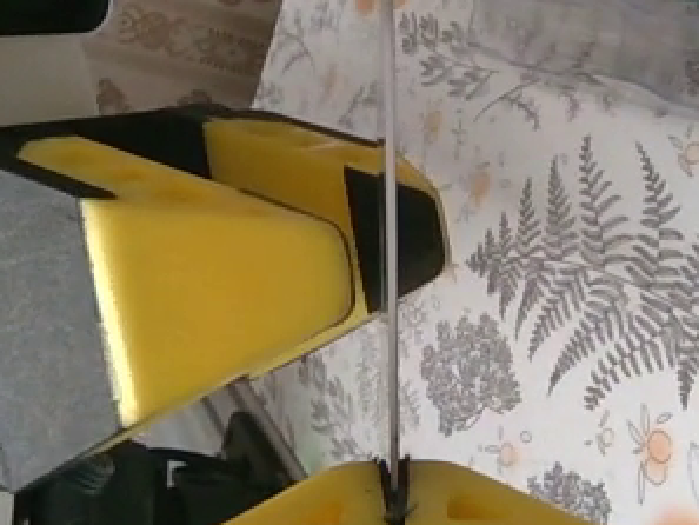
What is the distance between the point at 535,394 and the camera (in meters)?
0.37

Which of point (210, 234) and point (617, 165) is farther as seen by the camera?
point (617, 165)

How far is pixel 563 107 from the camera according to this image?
37.7 cm

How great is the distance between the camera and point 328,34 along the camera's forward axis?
0.60 metres

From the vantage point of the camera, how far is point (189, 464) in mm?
525

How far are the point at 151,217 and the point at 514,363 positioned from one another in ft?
0.88

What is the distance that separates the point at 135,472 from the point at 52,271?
35.8 cm

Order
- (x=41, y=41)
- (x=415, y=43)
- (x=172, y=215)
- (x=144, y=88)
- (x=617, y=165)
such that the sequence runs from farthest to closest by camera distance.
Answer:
(x=144, y=88) → (x=415, y=43) → (x=617, y=165) → (x=41, y=41) → (x=172, y=215)

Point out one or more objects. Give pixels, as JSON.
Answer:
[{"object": "credit card", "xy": [391, 231]}]

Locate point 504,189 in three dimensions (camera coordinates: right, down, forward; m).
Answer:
(0.069, -0.033, 0.405)

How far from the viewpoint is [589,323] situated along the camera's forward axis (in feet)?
1.14

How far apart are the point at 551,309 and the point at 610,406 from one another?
0.05 meters

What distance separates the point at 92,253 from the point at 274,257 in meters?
0.03

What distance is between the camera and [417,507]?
8.3 cm

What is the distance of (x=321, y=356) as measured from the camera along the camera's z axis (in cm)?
53.8

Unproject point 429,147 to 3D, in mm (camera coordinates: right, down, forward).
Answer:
(41, -59, 467)

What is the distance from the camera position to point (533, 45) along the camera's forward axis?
0.40 m

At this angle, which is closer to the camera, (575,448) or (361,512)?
(361,512)
